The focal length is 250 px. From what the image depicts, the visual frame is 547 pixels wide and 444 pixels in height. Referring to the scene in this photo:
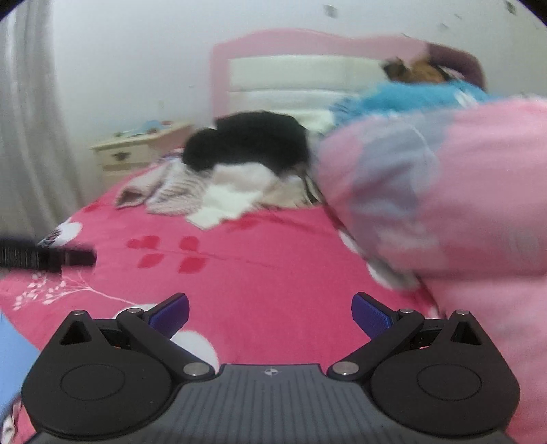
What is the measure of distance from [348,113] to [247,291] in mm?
493

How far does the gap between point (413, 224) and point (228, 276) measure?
0.266 meters

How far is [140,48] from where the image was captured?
1171 mm

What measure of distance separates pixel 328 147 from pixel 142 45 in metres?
1.583

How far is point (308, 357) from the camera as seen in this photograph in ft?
0.836

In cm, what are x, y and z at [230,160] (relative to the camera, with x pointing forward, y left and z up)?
(55.6, 9.2, 16.4)

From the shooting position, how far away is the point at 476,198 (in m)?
0.172

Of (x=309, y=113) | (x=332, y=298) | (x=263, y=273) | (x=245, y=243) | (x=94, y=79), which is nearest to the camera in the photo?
(x=332, y=298)

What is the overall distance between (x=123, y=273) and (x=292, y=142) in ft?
1.442

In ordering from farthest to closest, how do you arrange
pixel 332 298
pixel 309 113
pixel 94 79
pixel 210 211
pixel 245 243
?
pixel 94 79 → pixel 309 113 → pixel 210 211 → pixel 245 243 → pixel 332 298

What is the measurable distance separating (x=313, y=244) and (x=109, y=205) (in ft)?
1.796

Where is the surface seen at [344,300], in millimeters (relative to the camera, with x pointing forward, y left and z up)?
(321, -97, -90)

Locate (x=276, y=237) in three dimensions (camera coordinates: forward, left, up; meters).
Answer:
(0.453, -0.009, -0.008)

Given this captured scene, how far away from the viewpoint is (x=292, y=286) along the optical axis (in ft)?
1.152

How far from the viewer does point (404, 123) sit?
27.9 centimetres

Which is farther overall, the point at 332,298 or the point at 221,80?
the point at 221,80

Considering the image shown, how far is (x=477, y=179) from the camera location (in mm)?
171

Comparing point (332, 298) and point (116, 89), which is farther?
point (116, 89)

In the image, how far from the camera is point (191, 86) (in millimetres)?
1307

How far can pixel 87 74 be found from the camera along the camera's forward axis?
1.022 meters

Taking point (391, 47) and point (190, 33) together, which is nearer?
point (391, 47)

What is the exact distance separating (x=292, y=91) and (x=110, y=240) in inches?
42.20

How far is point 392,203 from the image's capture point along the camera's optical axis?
0.956 feet
